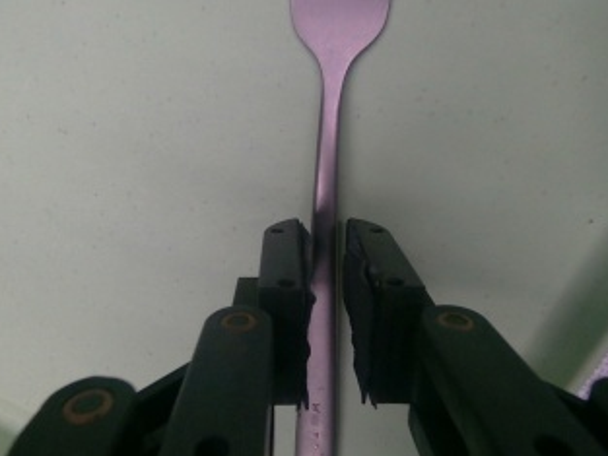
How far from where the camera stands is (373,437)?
5.23 inches

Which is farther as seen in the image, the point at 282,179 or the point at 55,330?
the point at 55,330

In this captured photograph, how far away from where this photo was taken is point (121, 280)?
0.135 metres

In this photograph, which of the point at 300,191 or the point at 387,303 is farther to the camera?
the point at 300,191

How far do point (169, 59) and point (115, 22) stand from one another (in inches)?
0.72

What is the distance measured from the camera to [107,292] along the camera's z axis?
137 millimetres

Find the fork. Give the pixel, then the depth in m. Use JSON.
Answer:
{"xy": [333, 92], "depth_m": 0.107}

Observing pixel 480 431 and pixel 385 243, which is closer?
pixel 480 431

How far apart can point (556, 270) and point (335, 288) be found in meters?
0.058

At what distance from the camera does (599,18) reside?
0.310 feet

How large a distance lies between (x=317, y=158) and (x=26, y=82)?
0.091 meters

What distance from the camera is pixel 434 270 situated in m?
0.116

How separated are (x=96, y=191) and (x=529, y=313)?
12.9 cm

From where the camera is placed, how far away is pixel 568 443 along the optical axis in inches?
1.84

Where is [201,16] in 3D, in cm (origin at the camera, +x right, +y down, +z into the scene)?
(-2.7, -5.5, 10.9)

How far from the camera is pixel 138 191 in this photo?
0.411 ft

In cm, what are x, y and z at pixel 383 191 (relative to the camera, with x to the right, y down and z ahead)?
(2.1, -1.0, 11.2)

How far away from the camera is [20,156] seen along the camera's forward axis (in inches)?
5.09
